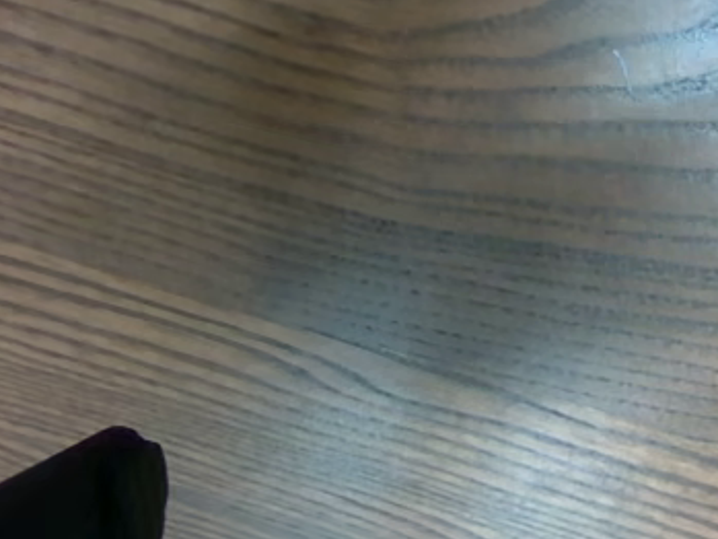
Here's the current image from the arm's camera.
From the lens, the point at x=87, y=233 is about 0.21 metres away.
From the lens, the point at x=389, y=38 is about 0.16 metres away.
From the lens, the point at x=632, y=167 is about 0.16 metres away.
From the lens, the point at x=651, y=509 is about 0.20 metres away.
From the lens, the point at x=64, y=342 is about 0.23 metres away.
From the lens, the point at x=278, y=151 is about 0.18 metres away.
